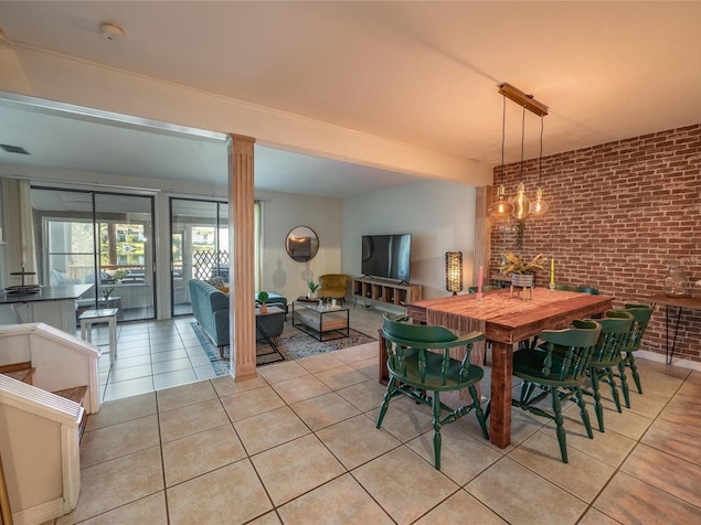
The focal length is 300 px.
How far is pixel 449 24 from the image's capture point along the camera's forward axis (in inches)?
70.4

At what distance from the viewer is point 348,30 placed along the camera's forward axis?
183 centimetres

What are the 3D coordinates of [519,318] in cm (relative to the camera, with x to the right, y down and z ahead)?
(119, 39, 214)

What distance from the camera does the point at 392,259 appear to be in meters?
6.16

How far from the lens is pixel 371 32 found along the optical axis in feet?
6.08

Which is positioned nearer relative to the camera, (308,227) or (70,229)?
(70,229)

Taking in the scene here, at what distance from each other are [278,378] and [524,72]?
11.0ft

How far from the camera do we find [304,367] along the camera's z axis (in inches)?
130

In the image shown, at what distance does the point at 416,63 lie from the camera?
2163 millimetres

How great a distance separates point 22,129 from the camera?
3.22 m

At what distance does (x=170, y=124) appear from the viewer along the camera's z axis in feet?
8.23

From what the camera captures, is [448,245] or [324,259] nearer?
[448,245]

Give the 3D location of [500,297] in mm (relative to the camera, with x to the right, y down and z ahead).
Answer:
(1511, 350, 3057)

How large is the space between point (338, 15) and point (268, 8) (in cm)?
38

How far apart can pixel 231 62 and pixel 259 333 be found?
320 centimetres

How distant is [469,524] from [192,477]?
1.50 meters

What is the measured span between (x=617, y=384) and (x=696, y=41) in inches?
110

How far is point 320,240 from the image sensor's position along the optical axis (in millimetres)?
7553

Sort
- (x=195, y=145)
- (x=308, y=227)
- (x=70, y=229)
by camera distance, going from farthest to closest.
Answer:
(x=308, y=227) → (x=70, y=229) → (x=195, y=145)

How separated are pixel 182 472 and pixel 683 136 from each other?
215 inches

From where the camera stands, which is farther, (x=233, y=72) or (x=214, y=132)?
(x=214, y=132)

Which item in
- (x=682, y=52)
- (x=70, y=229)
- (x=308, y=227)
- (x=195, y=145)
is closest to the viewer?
(x=682, y=52)

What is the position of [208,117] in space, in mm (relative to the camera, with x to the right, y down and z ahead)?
(-1235, -1259, 2644)
